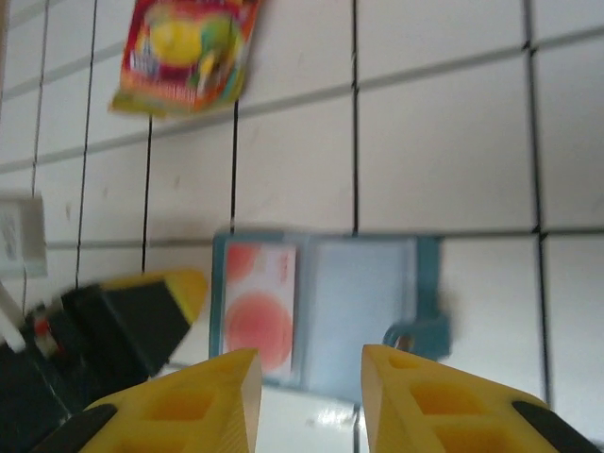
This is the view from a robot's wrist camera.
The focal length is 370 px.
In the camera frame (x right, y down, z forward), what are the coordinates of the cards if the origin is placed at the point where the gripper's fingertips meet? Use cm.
[-3.5, 2.0, 17.4]
